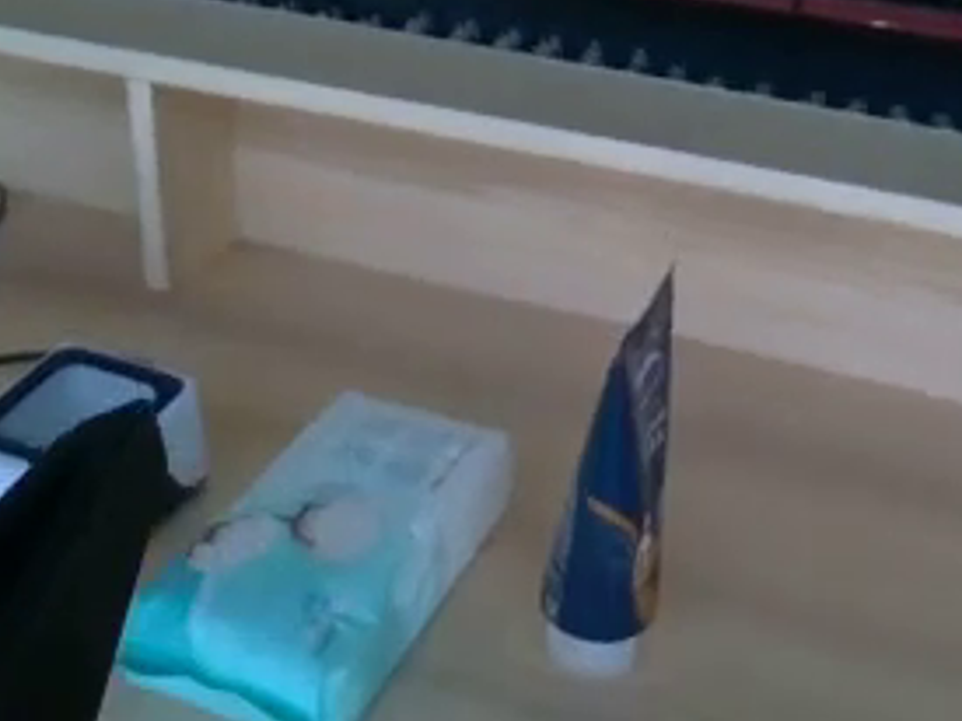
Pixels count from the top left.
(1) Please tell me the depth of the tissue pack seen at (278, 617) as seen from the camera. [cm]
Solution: Around 49.5cm
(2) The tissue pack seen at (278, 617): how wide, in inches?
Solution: Around 4.2in
